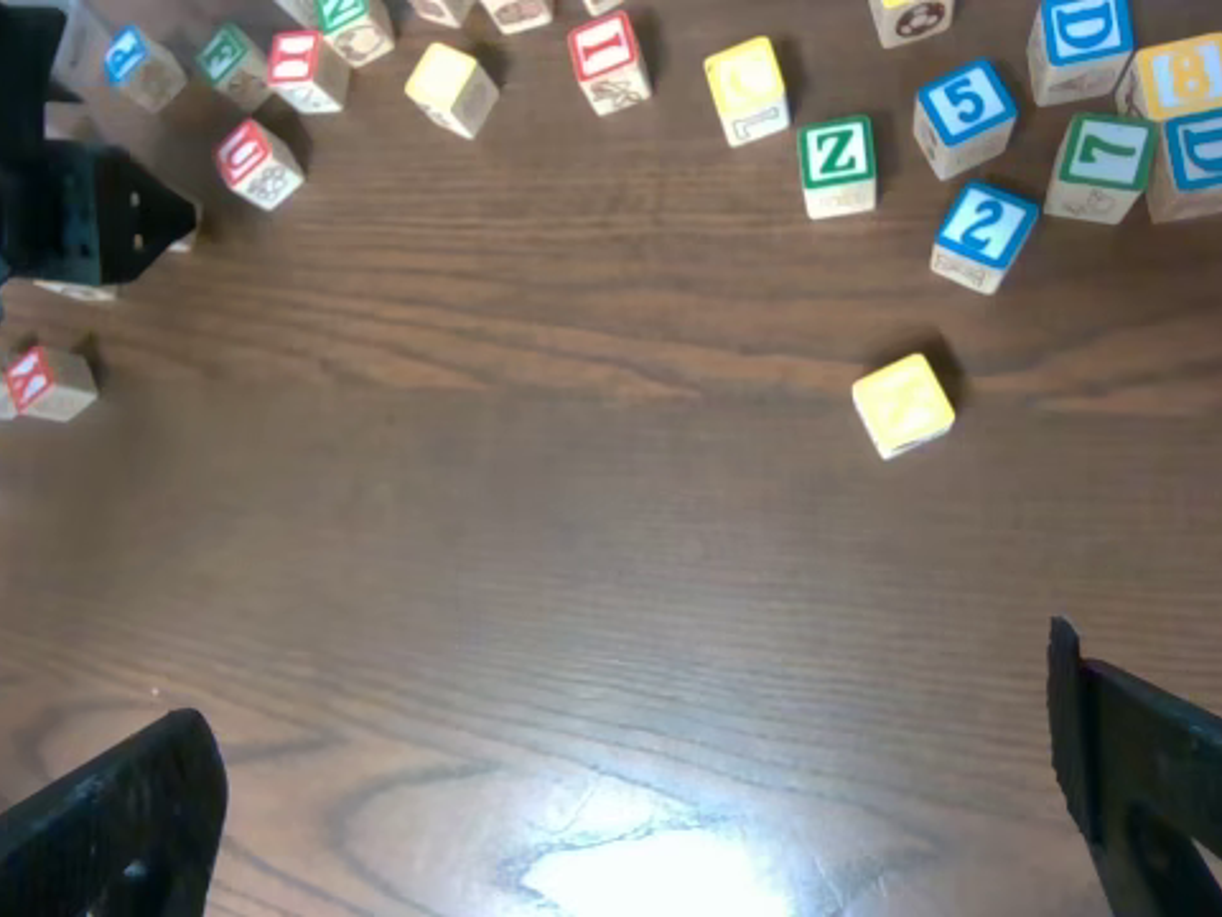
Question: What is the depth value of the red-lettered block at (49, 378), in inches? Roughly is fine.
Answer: 18

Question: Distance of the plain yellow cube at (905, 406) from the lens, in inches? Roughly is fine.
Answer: 13

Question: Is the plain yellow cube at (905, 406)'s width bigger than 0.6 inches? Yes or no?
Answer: Yes

